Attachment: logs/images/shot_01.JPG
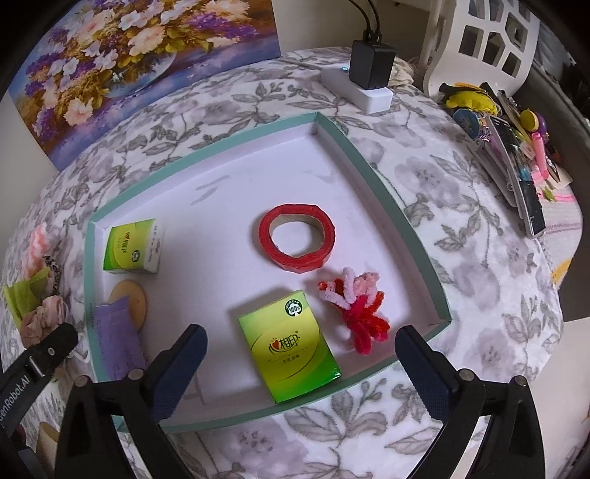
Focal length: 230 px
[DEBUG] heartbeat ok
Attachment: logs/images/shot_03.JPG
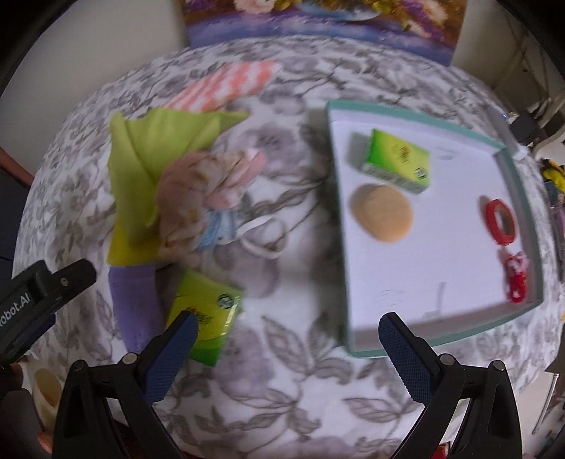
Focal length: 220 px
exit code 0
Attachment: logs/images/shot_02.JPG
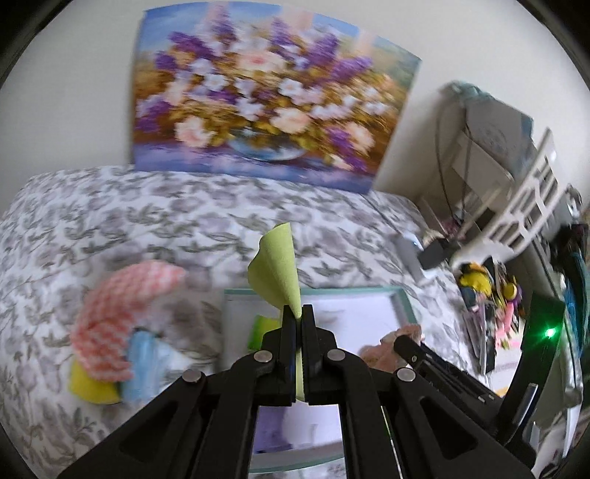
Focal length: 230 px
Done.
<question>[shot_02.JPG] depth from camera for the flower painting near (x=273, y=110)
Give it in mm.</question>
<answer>The flower painting near (x=273, y=110) lies at roughly 382 mm from the camera.</answer>
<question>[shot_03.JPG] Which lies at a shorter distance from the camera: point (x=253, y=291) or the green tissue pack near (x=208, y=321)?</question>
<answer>From the camera's viewpoint, the closer of point (x=253, y=291) and the green tissue pack near (x=208, y=321) is the green tissue pack near (x=208, y=321).</answer>
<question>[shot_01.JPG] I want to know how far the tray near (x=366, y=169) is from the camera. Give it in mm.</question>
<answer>The tray near (x=366, y=169) appears at a camera distance of 175 mm.</answer>
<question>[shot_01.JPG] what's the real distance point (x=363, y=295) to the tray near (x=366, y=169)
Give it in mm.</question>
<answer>A straight line from point (x=363, y=295) to the tray near (x=366, y=169) would be 106 mm long.</answer>
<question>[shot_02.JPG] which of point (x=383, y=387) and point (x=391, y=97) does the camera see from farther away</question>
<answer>Seen from the camera, of point (x=383, y=387) and point (x=391, y=97) the further one is point (x=391, y=97).</answer>
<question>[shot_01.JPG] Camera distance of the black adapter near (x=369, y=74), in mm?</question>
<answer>The z-distance from the camera to the black adapter near (x=369, y=74) is 194 mm.</answer>
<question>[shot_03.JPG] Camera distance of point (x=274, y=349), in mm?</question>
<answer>The camera is separated from point (x=274, y=349) by 156 mm.</answer>
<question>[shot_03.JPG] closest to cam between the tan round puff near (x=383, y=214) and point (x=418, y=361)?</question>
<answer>Checking the tan round puff near (x=383, y=214) against point (x=418, y=361), the one with less depth is point (x=418, y=361).</answer>
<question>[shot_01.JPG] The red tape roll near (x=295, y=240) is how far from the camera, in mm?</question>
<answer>The distance between the camera and the red tape roll near (x=295, y=240) comes out to 179 mm.</answer>
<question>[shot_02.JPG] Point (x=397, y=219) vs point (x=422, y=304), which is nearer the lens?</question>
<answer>Comparing point (x=397, y=219) with point (x=422, y=304), the nearer to the camera is point (x=422, y=304).</answer>
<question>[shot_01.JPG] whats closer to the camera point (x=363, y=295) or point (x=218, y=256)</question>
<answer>Weighing point (x=363, y=295) against point (x=218, y=256) for camera distance, the nearer is point (x=363, y=295).</answer>
